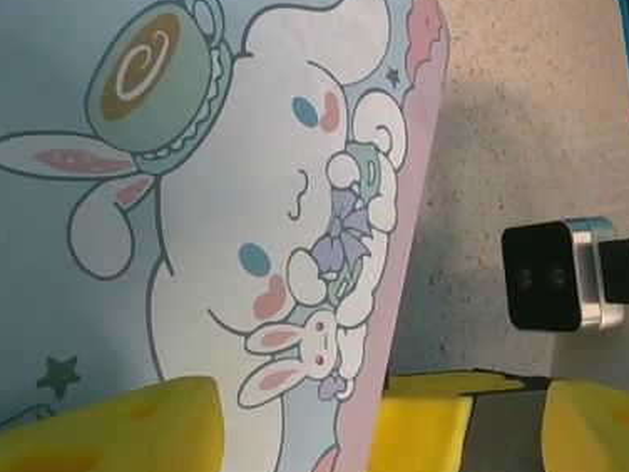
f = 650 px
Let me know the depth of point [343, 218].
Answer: 14.5 centimeters
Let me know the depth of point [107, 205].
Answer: 10.3 centimeters
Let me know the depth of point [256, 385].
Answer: 12.3 centimeters
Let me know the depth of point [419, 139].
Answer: 16.9 centimeters
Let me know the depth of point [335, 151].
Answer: 14.5 centimeters
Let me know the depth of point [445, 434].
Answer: 18.5 centimeters
